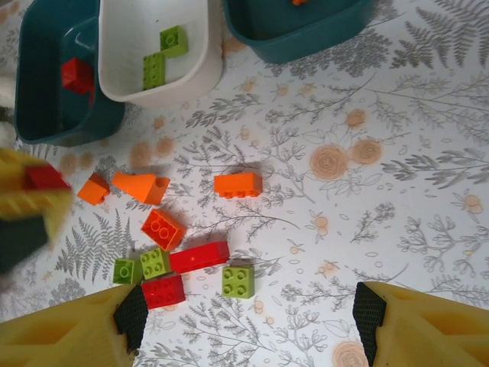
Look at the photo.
Input: Stretching a string straight from the camera to each, which of the held red lego at column 45, row 178 or the small orange lego at column 94, row 189 needs more string?
Output: The small orange lego
Input: If the image is rotated 180 degrees, which side of the loose legos does the small orange lego at column 94, row 189 end up on: right or left?
Output: Right
Input: To place a cup beside the loose legos on the side away from the held red lego at column 45, row 178, should it go right or left of the loose legos in the image?
Output: Right
Input: Would swinging the camera right bring the small orange lego at column 94, row 189 closer to the middle of the image?
Output: No
Input: Suppose the held red lego at column 45, row 178 and the small orange lego at column 94, row 189 were shifted, keeping their distances from the camera, so it looked straight through both. Which would be in front, the small orange lego at column 94, row 189 or the held red lego at column 45, row 178?
Output: The held red lego
